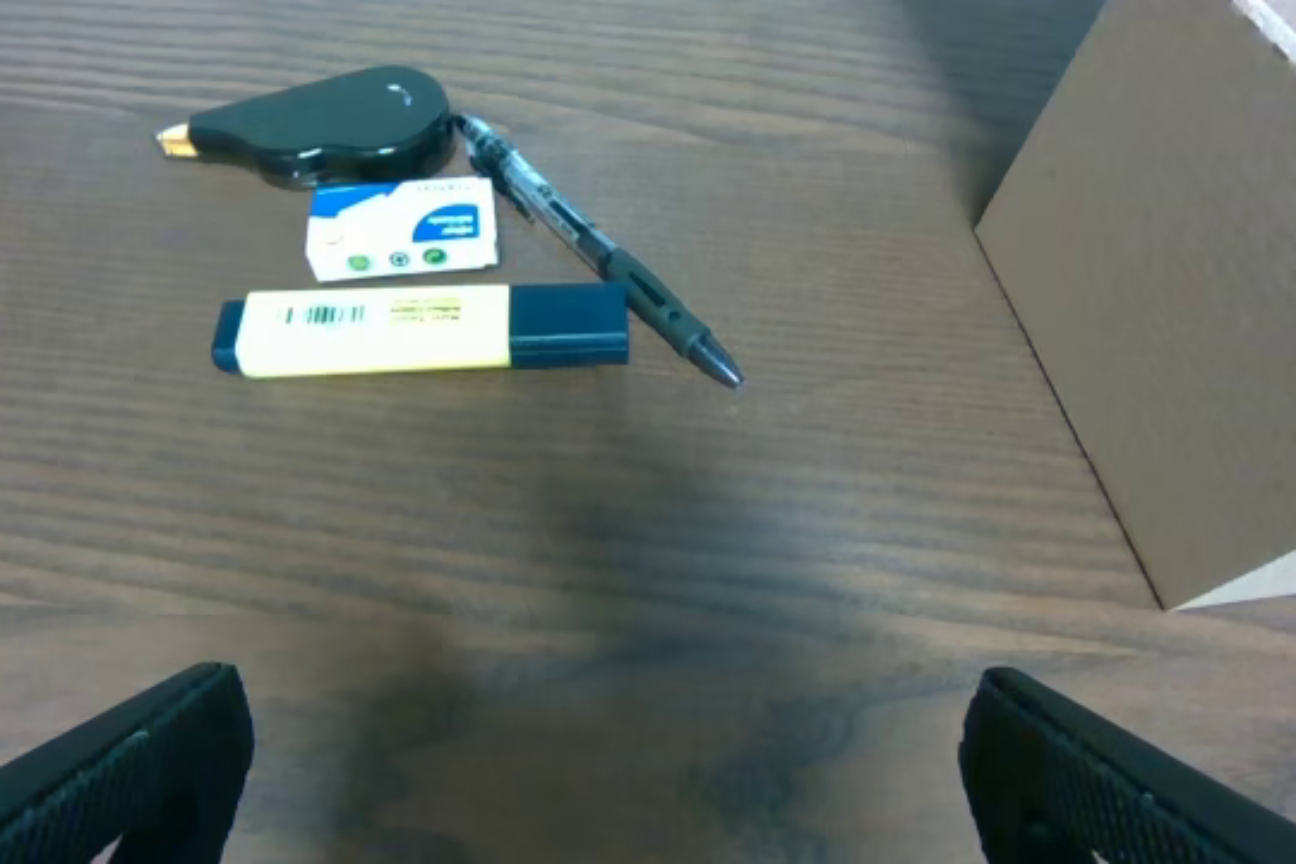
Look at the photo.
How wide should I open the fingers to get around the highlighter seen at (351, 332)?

About 25 mm.

